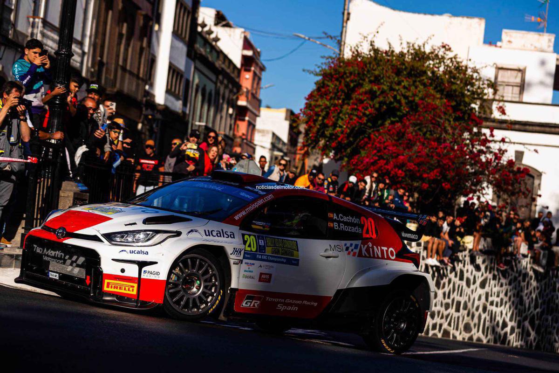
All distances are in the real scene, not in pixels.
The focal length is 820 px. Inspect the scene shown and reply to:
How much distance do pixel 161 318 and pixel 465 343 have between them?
1476 centimetres

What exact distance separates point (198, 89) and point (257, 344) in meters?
47.2

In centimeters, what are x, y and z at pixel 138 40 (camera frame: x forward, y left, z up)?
(4022, 690, 715)

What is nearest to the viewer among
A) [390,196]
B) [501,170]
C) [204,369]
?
[204,369]

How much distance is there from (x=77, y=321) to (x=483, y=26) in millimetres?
39596

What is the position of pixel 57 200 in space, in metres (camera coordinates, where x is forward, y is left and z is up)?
(11.44, 3.08, -0.20)

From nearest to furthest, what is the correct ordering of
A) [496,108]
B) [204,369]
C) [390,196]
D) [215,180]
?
[204,369], [215,180], [390,196], [496,108]

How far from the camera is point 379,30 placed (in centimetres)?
4516

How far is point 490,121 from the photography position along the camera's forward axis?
37.6m

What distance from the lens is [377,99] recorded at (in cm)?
3631

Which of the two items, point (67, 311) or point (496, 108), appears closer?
point (67, 311)

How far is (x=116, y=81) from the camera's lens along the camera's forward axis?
1444 inches

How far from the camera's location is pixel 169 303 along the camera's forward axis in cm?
832

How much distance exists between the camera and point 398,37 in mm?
44688

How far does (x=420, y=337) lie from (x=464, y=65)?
21.6 metres

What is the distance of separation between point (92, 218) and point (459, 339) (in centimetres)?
1874

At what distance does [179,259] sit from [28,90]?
194 inches

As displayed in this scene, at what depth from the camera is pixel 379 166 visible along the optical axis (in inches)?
1138

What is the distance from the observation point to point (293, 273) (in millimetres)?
9203

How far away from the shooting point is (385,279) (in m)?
9.98

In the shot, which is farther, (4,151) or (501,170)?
(501,170)

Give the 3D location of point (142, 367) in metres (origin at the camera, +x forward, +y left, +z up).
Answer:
(5.71, 0.95, -1.26)

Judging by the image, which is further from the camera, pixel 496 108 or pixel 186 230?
pixel 496 108
